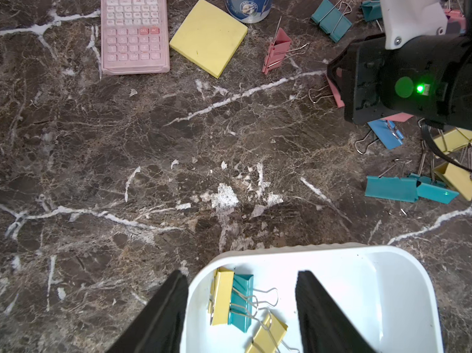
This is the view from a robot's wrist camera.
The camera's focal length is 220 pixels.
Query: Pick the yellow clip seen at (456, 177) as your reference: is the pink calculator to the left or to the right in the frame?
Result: left
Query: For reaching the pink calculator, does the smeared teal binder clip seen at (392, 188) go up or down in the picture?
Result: up
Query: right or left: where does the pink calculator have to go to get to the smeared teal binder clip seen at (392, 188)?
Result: right
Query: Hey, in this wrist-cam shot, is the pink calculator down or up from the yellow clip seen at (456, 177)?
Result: up
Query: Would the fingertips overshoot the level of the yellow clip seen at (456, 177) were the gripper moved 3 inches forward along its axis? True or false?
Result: false
